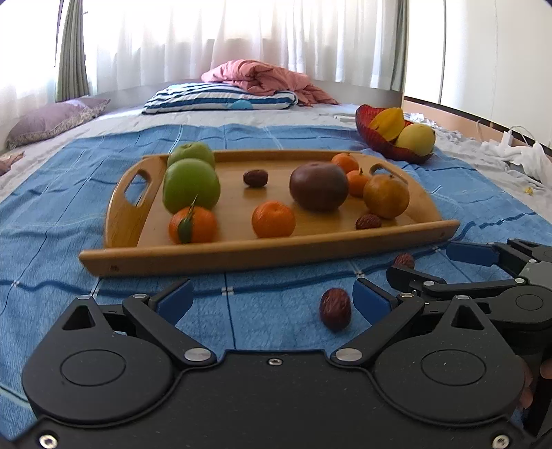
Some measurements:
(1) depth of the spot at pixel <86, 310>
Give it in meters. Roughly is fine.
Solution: 0.07 meters.
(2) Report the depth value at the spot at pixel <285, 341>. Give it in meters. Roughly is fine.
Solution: 0.14 meters.
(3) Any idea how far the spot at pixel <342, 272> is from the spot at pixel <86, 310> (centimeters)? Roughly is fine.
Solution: 18 centimeters.
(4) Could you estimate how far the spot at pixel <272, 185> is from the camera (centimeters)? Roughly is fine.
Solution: 33 centimeters.
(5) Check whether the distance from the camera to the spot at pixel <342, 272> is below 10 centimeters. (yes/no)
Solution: No.
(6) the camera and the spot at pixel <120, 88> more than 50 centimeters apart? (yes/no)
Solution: Yes.
